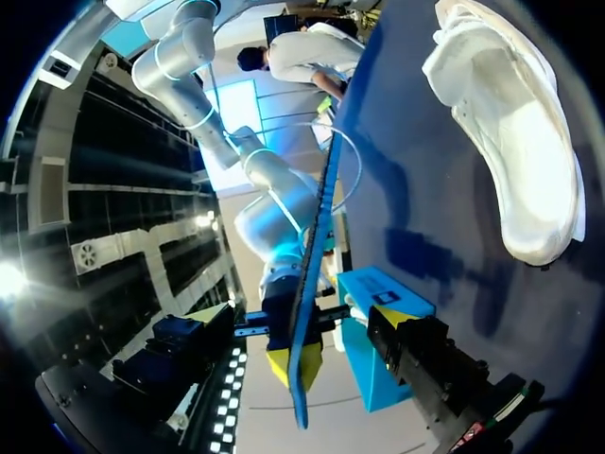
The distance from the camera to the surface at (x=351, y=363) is 2 ft.
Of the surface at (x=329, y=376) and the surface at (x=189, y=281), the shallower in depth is the surface at (x=329, y=376).
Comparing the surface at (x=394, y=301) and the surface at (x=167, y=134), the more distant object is the surface at (x=167, y=134).
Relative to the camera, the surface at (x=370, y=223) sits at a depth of 2 ft.
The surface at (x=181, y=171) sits 15 ft from the camera.
